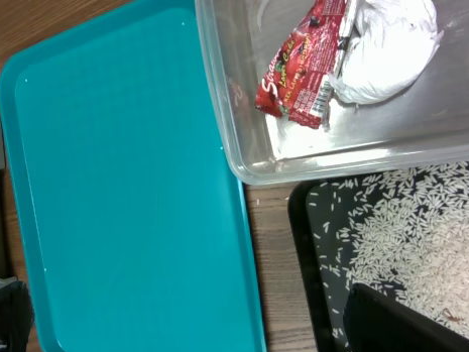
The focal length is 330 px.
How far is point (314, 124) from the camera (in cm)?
27.1
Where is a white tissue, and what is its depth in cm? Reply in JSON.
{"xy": [394, 46], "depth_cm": 22.1}
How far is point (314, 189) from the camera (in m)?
0.289
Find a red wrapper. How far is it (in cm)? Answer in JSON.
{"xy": [294, 92], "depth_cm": 27.2}
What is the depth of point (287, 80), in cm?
27.1
